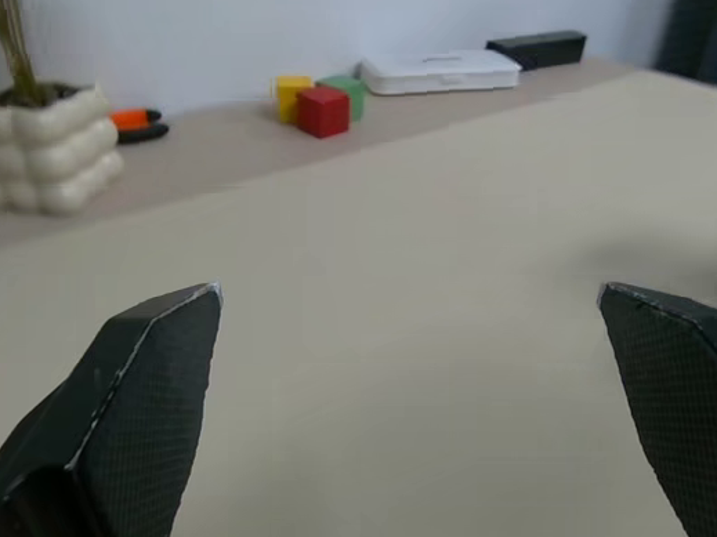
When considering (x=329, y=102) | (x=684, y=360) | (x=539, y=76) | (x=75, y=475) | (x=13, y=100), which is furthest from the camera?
(x=539, y=76)

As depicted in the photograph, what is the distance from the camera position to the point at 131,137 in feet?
1.712

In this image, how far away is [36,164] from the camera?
39.1cm

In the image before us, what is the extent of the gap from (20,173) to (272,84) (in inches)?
12.62

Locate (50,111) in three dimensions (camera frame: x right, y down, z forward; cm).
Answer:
(-22.0, -11.3, 38.2)

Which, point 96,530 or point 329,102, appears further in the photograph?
point 329,102

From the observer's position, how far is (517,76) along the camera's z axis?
703 mm

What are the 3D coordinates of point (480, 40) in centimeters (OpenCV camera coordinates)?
(18.5, -34.8, 81.6)

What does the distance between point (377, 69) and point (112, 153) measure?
0.341 meters

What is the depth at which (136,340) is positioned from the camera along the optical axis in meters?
0.070

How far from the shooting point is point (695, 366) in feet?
0.240

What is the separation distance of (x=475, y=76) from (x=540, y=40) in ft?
0.552

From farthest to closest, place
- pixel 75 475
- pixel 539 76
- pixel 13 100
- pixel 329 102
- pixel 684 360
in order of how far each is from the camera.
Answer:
pixel 539 76, pixel 329 102, pixel 13 100, pixel 684 360, pixel 75 475

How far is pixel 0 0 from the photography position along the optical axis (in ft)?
1.204

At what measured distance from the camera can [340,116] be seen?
1.795ft

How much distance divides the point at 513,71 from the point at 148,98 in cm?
44.6

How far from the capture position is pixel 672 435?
79mm

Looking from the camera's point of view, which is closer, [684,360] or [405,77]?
[684,360]

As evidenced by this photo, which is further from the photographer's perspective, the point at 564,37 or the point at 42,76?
the point at 564,37

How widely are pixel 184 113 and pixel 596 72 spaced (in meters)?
0.584

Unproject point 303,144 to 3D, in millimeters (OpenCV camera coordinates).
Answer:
(-54, -122, 531)

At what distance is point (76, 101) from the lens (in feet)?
1.324

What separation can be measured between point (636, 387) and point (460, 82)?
0.642 m
